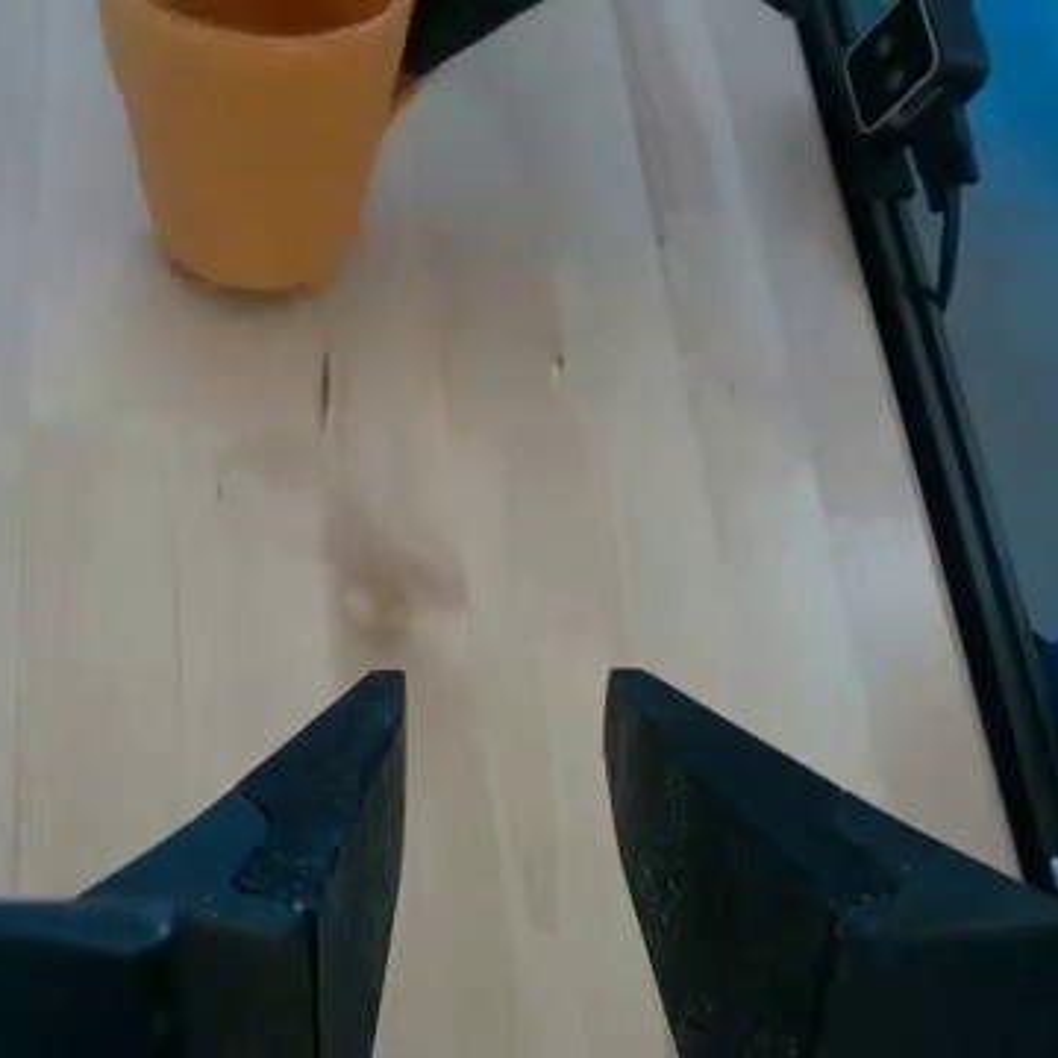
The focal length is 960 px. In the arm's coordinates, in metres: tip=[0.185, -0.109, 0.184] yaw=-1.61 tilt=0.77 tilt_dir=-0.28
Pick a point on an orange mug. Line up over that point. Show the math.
Orange mug: at (251, 133)
Where the gripper would land: (303, 843)
Gap right in the picture: about -0.033 m
Gap up in the picture: about 0.182 m
Picture right, in the arm's axes = (cos(yaw), sin(yaw)) = (cos(-1.61), sin(-1.61)) = (-0.039, -0.999)
Picture up, in the arm's axes = (-sin(yaw), cos(yaw)) = (0.999, -0.039)
Move = gap right * picture right + gap up * picture up = -0.033 * (-0.039, -0.999) + 0.182 * (0.999, -0.039) = (0.183, 0.026) m
Target = tip + move = (0.185, -0.109) + (0.183, 0.026) = (0.368, -0.083) m
Length of the move = sqrt(0.183^2 + 0.026^2) = 0.185 m
Lined up already (within 0.02 m)? 0.185 >= 0.02, so no
